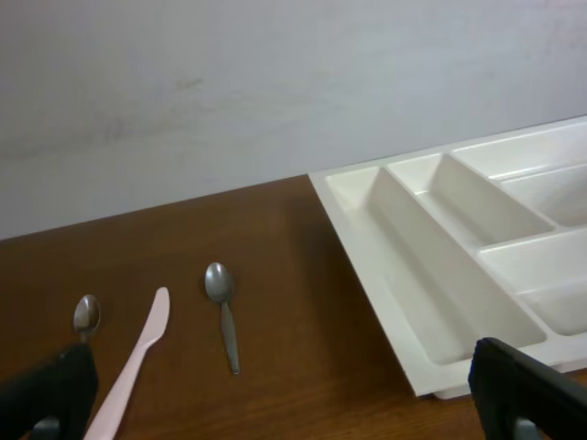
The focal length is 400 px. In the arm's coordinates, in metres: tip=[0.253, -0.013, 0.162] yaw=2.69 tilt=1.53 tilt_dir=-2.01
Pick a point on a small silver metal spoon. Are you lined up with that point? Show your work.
Small silver metal spoon: pixel (87, 309)
Going straight down, the gripper lands: below the image
Offset right in the image ≈ -0.231 m
Offset up in the image ≈ 0.240 m
Image right, in the arm's axes = (cos(yaw), sin(yaw)) = (cos(2.69), sin(2.69)) = (-0.900, 0.436)
Image up, in the arm's axes = (-sin(yaw), cos(yaw)) = (-0.436, -0.900)
Move = offset right × image right + offset up × image up = -0.231 × (-0.900, 0.436) + 0.240 × (-0.436, -0.900) = (0.103, -0.317) m
New position = tip + move = (0.253, -0.013) + (0.103, -0.317) = (0.356, -0.330) m
Length of the move = √(0.103² + (-0.317)²) = 0.333 m
Lined up (within 0.02 m)? 0.333 ≥ 0.02, so no
